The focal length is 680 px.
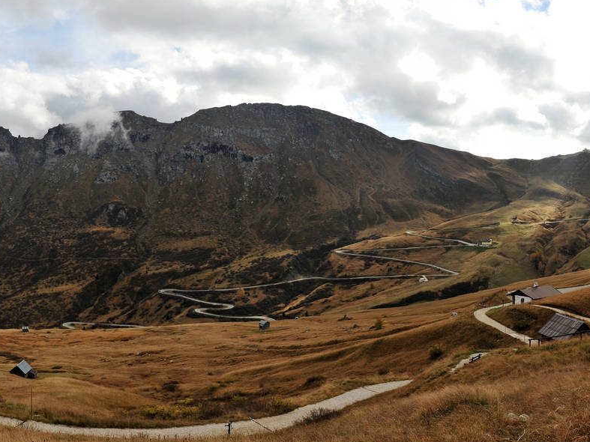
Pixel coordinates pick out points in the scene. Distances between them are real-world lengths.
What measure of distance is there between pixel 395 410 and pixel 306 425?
3.45 meters

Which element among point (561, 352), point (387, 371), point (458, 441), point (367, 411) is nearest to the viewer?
point (458, 441)

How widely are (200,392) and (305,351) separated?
22059mm

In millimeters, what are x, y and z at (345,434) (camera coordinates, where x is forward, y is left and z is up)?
(22979, -1065, -6629)

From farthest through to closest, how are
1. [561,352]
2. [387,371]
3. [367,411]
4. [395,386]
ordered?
[387,371]
[395,386]
[561,352]
[367,411]

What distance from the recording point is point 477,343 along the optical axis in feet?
194

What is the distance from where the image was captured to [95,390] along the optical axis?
4626 cm

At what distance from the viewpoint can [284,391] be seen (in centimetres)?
5118

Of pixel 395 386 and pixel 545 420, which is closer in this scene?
pixel 545 420

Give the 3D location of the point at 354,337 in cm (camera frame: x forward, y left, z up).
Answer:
(7898, -455, -1233)

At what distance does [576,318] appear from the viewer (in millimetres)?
62129

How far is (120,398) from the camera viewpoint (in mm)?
43557

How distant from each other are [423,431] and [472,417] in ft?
4.98

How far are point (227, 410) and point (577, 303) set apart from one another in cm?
4853

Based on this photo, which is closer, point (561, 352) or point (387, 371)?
point (561, 352)

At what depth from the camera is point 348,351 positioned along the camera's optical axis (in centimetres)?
6383

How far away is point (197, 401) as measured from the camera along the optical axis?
46121 millimetres

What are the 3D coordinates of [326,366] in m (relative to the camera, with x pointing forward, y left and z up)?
(59.33, -1.34, -11.75)

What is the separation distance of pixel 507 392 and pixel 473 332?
3620 cm

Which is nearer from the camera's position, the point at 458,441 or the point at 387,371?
the point at 458,441

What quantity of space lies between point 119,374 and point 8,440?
48142 millimetres

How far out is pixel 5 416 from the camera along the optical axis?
99.3ft

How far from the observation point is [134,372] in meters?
67.6
